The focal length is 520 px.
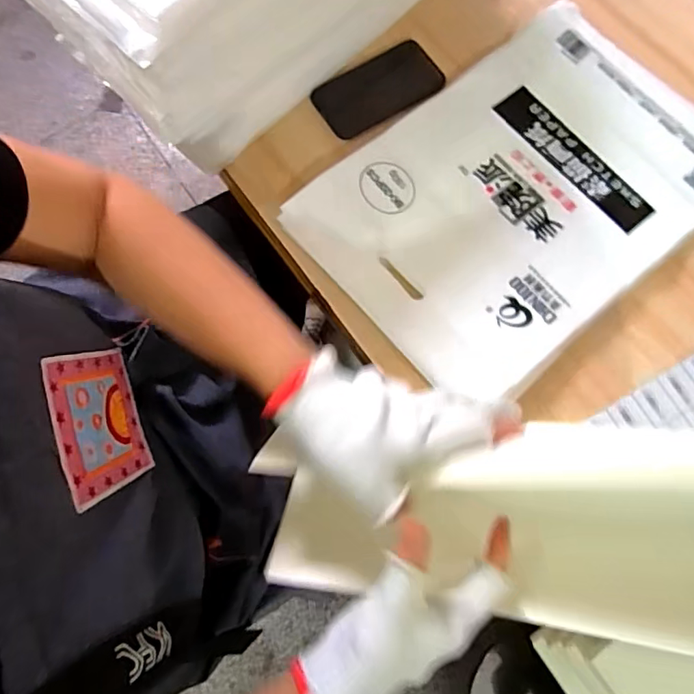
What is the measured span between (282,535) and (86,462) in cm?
19.5

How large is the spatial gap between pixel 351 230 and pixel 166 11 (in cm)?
26.1

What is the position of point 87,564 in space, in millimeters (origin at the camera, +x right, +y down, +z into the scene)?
(-129, 107, 254)

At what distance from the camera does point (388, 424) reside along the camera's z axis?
34.9cm

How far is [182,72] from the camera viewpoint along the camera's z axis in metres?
0.430

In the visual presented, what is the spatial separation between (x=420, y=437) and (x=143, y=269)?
215mm

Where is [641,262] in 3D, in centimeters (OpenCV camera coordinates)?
(30.7, -9.0, 55.8)

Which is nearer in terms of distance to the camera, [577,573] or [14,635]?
[14,635]

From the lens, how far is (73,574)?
0.800ft

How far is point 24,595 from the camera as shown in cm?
21.7

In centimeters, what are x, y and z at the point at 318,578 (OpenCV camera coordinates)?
(-2.3, 17.4, 39.9)

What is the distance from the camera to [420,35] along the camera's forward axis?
62.4 centimetres

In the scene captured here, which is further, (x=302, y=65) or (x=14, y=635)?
(x=302, y=65)

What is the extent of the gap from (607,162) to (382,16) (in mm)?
307

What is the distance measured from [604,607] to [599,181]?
1.396 ft

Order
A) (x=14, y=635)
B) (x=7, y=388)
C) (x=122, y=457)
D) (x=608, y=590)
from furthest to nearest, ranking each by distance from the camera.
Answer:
(x=608, y=590) > (x=122, y=457) > (x=7, y=388) > (x=14, y=635)

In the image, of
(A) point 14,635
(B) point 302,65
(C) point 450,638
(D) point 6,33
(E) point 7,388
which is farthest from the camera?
(D) point 6,33

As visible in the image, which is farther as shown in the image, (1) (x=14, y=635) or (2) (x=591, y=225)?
(2) (x=591, y=225)

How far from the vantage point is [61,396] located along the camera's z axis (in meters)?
0.268

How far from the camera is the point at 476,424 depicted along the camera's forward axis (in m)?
0.361

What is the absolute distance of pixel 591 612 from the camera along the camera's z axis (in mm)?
377

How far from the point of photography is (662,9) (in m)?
0.669

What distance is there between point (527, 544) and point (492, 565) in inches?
2.43
